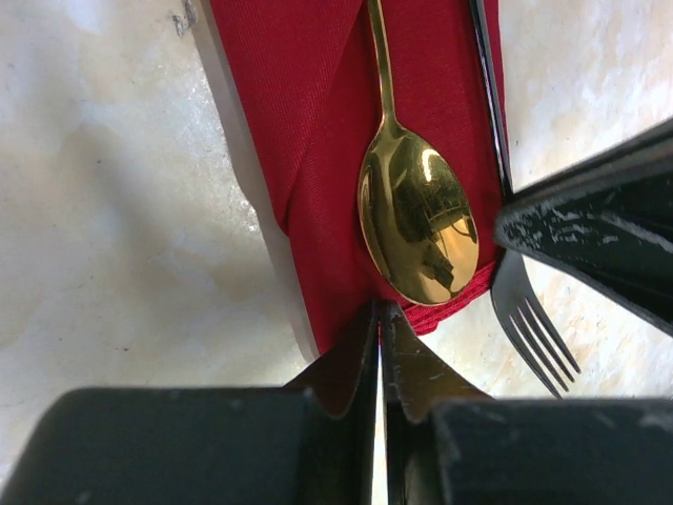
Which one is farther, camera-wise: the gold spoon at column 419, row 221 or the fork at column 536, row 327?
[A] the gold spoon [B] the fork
B
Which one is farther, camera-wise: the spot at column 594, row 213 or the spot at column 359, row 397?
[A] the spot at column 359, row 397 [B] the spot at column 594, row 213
B
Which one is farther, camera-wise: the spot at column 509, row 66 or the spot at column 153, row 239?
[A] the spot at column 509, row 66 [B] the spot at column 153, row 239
A
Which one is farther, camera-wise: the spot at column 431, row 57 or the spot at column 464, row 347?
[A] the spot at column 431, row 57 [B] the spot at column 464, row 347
B
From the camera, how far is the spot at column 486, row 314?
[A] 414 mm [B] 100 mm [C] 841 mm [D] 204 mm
D
